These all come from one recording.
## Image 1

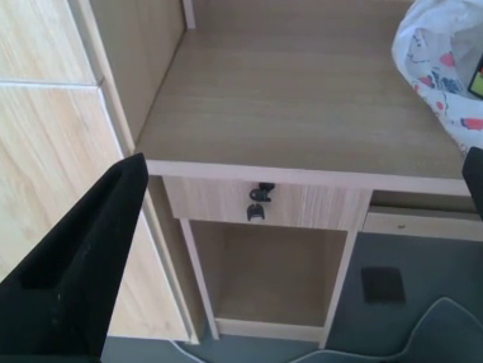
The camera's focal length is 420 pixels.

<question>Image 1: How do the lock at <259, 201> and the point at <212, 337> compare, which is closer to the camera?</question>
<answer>The lock at <259, 201></answer>
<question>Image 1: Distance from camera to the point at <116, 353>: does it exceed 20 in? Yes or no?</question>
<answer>Yes</answer>
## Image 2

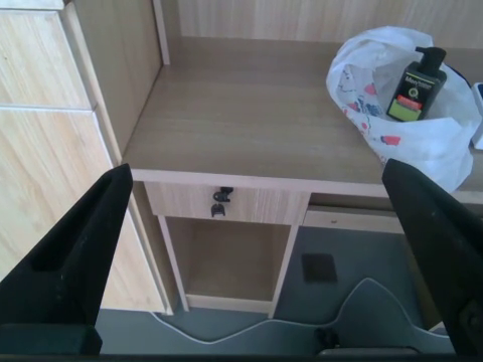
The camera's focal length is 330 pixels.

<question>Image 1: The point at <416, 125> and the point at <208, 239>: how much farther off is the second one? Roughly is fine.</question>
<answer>Roughly 10 in</answer>
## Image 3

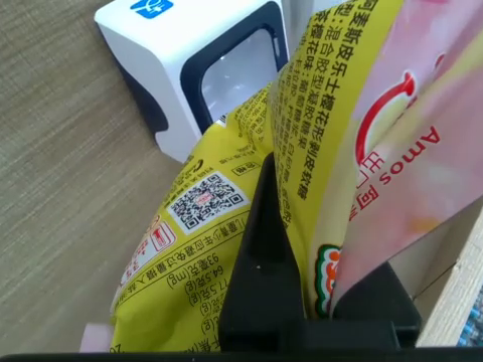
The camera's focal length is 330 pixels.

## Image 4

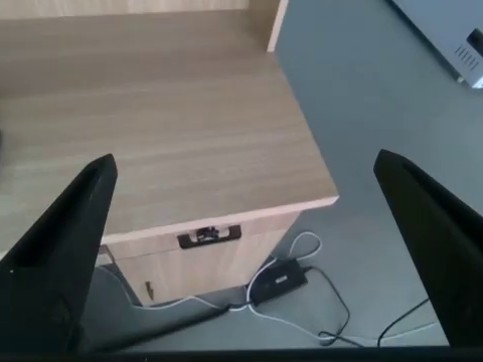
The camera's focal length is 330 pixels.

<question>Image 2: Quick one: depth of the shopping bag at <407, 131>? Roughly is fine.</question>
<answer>Roughly 18 in</answer>
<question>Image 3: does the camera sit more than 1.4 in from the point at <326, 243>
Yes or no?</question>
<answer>Yes</answer>
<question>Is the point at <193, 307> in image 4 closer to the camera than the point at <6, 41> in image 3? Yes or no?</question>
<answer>No</answer>
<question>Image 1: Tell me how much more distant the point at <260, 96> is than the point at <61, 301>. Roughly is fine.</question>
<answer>Roughly 21 in</answer>
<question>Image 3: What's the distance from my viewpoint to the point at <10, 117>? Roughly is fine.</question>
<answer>Roughly 7 in</answer>
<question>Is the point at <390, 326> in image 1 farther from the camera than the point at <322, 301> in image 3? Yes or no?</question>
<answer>Yes</answer>
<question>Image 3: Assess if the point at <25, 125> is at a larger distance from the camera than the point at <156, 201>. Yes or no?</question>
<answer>No</answer>
